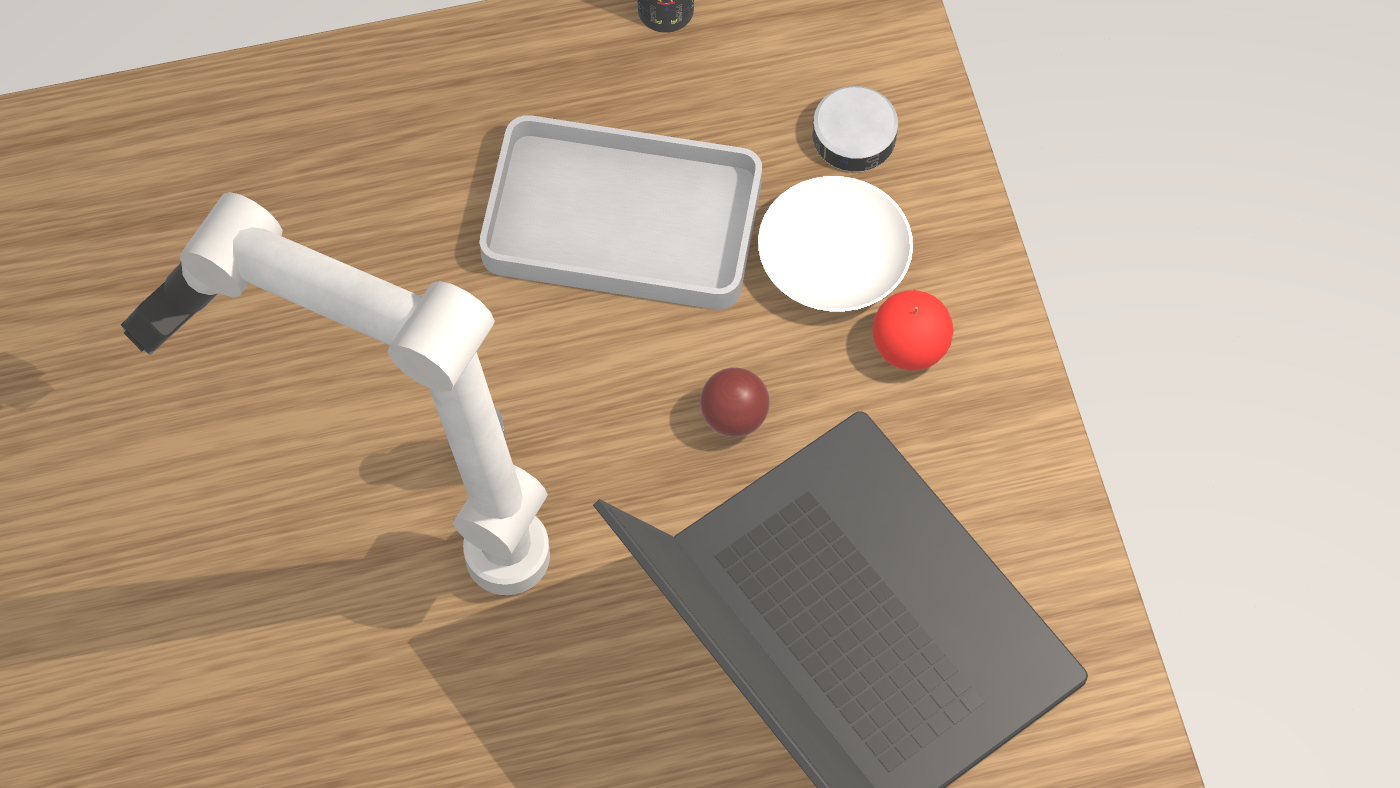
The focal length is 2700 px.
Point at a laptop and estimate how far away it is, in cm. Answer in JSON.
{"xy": [859, 616], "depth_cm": 250.8}
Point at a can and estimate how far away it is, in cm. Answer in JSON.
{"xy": [855, 128], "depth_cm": 271.4}
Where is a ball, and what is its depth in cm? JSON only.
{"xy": [734, 402], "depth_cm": 254.8}
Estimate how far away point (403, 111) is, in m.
2.761
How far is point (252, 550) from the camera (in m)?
2.548
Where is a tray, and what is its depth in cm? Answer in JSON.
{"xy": [621, 212], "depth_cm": 270.7}
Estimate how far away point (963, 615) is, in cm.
251.0
